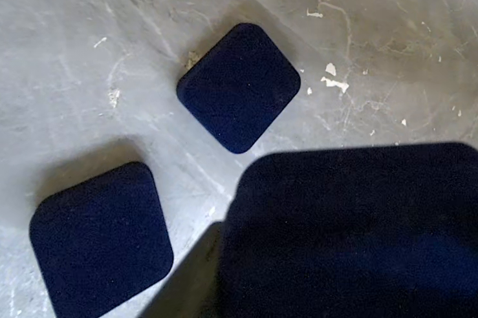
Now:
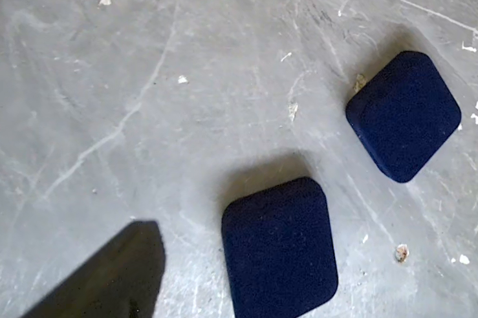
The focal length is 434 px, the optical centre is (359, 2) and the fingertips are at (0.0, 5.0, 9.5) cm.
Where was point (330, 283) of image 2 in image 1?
[163, 261]
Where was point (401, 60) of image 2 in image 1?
[234, 33]
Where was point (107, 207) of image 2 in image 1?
out of view
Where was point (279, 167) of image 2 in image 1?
[103, 155]
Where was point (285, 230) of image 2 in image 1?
[102, 219]
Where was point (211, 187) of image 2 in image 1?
[19, 186]
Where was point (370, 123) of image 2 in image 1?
[199, 99]
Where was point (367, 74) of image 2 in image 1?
[199, 51]
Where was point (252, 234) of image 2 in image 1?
[62, 229]
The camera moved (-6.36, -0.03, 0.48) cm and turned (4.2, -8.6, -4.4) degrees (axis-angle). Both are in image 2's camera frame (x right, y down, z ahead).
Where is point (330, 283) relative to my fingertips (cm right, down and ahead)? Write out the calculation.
Match in image 1: (163, 261)
Lens distortion: small
Without the rotation = (163, 261) rotated by (-4.2, 8.6, 4.4) degrees = (210, 276)
Shift in x = 210 - 330 = -120 px
Pixels from centre = 210 - 359 = -149 px
Depth = (focal length * move right - pixels from centre * move ahead) / shift = (434 * (-6.36) - (-149) * 0.48) / (-120) = (-2760.24 - (-71.52)) / (-120) = -2688.72 / (-120) = 22.4 cm
Right of the camera ≈ -1.5 cm
Down from the camera ≈ 13.6 cm
From the fingertips = (right, down, depth) - fingertips = (-1.5, 13.6, 22.4) - (0.0, 5.0, 9.5) = (-1.5, 8.6, 12.9) cm
Between the fingers? no
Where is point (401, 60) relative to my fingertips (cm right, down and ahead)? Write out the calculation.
Match in image 1: (234, 33)
Lens distortion: small
Without the rotation = (234, 33) rotated by (-4.2, 8.6, 4.4) degrees = (298, 57)
Shift in x = 298 - 401 = -103 px
Pixels from centre = 298 - 359 = -61 px
Depth = (focal length * move right - pixels from centre * move ahead) / shift = (434 * (-6.36) - (-61) * 0.48) / (-103) = (-2760.24 - (-29.28)) / (-103) = -2730.96 / (-103) = 26.5 cm
Right of the camera ≈ 2.6 cm
Down from the camera ≈ 3.3 cm
From the fingertips = (right, down, depth) - fingertips = (2.6, 3.3, 26.5) - (0.0, 5.0, 9.5) = (2.6, -1.7, 17.0) cm
Between the fingers? no
